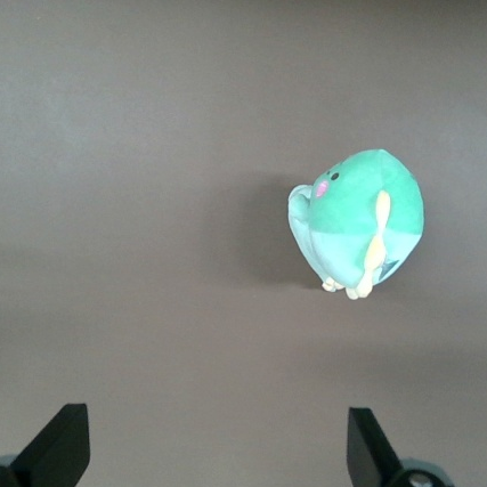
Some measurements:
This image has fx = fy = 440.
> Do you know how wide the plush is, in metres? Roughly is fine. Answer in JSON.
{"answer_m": 0.11}
